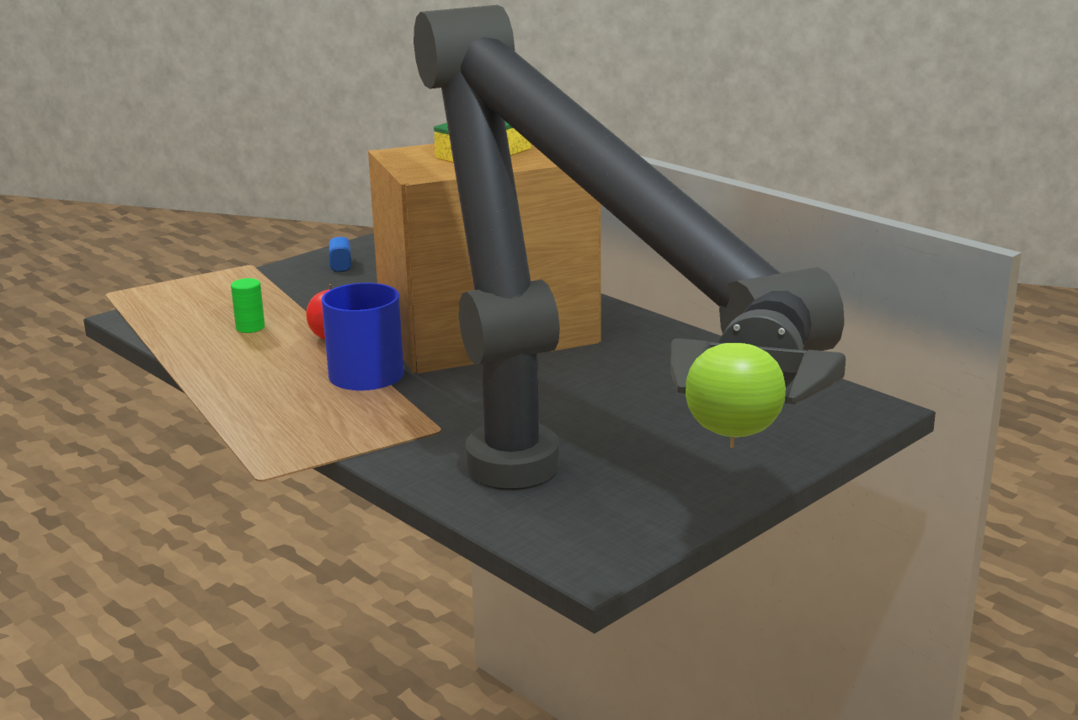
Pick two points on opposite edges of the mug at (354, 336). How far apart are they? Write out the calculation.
Physical span ≈ 8.8 cm
Opposite edges: (325, 339), (401, 333)
Span in pixels = sqrt((401 - 325)^2 + (339 - 333)^2) = 76 px
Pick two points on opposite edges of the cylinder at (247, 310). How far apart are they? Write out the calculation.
Physical span ≈ 7.1 cm
Opposite edges: (244, 278), (250, 332)
Span in pixels = sqrt((250 - 244)^2 + (332 - 278)^2) = 54 px
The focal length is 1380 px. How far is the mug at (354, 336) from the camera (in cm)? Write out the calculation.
Depth = focal length * physical span / span in pixels = 1380 * 8.8 / 76 = 159.8 cm
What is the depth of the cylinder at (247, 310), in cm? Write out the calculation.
Depth = focal length * physical span / span in pixels = 1380 * 7.1 / 54 = 181.4 cm
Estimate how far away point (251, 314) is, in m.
1.769
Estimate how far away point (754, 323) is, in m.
1.045
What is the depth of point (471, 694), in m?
2.557
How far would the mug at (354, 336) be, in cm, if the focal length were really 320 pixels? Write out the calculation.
Depth = focal length * physical span / span in pixels = 320 * 8.8 / 76 = 37.1 cm
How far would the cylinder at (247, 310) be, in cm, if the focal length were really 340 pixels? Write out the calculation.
Depth = focal length * physical span / span in pixels = 340 * 7.1 / 54 = 44.7 cm
